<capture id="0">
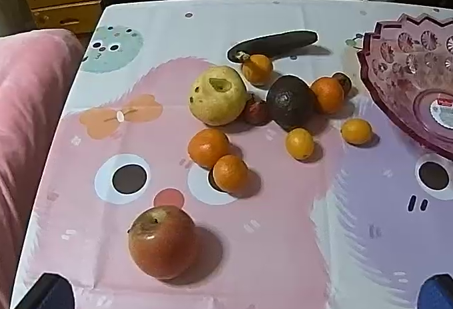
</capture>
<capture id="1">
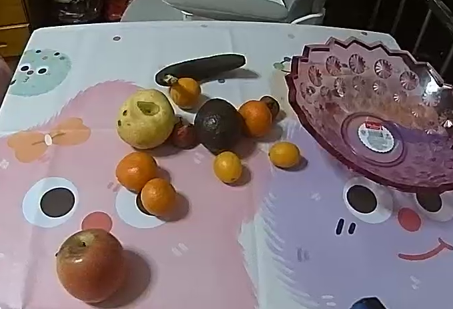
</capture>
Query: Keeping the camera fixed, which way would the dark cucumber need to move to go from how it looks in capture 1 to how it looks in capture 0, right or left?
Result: right
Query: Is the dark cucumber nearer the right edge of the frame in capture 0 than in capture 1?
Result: yes
